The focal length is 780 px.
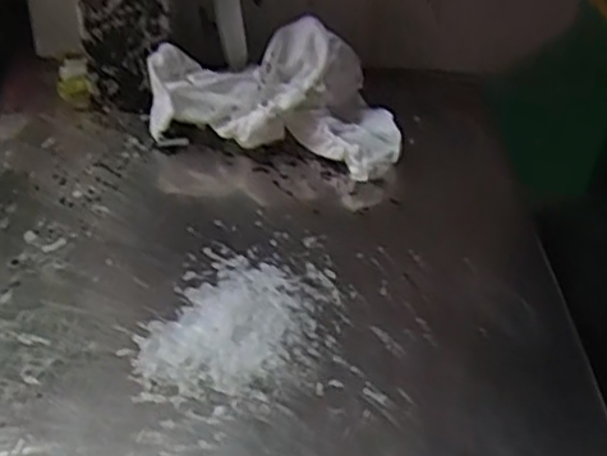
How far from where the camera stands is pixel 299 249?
12.00 inches

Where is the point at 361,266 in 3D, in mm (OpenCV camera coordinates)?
(22, 15, 299)

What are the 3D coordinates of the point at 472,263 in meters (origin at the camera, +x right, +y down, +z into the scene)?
(0.067, 0.014, 0.309)

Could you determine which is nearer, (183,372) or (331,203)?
(183,372)

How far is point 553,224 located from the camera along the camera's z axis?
345 millimetres

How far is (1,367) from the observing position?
255 millimetres

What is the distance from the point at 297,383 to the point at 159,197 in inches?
4.53

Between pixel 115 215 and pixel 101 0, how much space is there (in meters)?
0.093

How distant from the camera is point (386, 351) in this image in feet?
0.886

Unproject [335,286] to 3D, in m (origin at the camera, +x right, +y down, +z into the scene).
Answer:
(0.012, 0.022, 0.290)

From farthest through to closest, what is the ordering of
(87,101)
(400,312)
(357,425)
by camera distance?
(87,101), (400,312), (357,425)

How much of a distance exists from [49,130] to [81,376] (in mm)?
141

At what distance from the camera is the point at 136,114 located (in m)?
0.367

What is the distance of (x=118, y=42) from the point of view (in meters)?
0.347

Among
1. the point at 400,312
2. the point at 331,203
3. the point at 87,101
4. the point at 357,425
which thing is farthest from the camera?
the point at 87,101

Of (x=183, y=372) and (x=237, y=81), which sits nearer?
(x=183, y=372)

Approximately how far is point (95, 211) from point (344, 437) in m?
0.140

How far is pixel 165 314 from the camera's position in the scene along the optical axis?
0.275 meters

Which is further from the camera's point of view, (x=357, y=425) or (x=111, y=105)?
(x=111, y=105)

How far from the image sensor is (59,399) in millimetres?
247

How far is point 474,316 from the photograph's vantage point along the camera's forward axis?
0.945 feet

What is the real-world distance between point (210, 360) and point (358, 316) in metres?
0.057

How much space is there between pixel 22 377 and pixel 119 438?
0.041 metres
